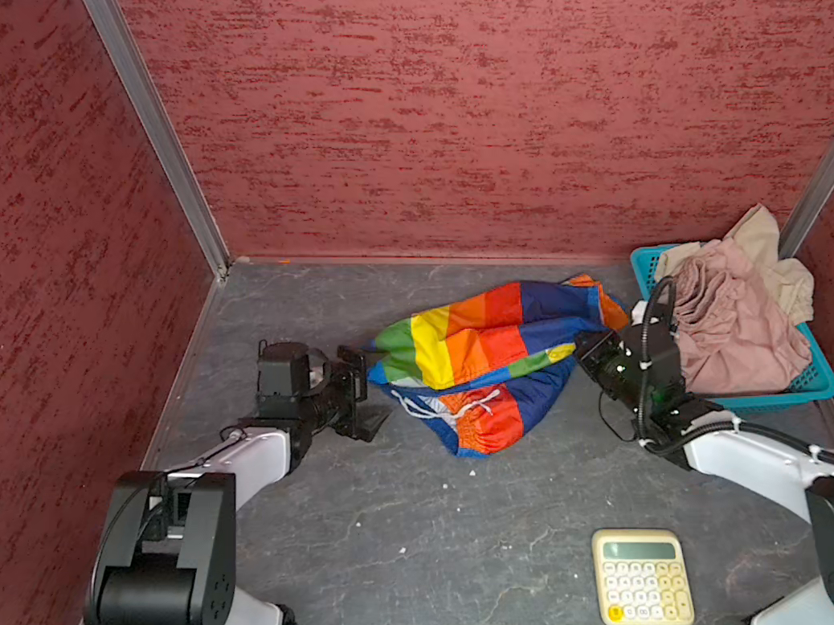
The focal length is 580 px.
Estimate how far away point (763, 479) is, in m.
0.567
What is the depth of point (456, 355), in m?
0.975
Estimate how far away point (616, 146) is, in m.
1.061
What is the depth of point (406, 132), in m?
1.033
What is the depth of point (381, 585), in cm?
82.6
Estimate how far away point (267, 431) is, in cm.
65.8
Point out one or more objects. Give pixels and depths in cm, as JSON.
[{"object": "beige shorts", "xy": [758, 234], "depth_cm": 113.2}]
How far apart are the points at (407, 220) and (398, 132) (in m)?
0.211
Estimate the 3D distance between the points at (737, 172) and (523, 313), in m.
0.499
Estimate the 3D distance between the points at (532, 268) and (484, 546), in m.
0.599
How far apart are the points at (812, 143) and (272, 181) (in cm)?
101.7
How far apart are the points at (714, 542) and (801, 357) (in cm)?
34.3
